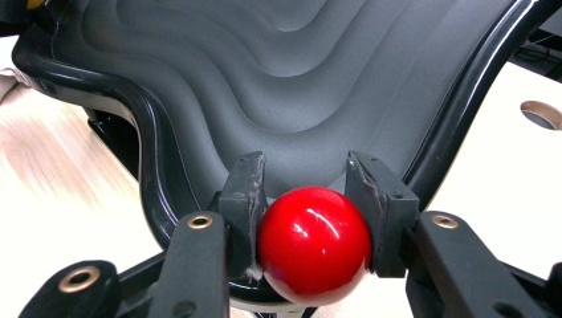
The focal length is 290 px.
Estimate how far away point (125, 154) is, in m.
0.269
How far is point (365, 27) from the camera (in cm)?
15.9
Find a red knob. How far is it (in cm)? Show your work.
Location: (313, 243)
Edges: (278, 280), (349, 202)
Apparent span = √((349 − 278)² + (280 − 202)²) = 105 px
Real span ≈ 3.0 cm
Depth = focal length × real span / apparent span = 290 × 3.0 / 105 = 8.3 cm
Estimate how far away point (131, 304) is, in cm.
6.1
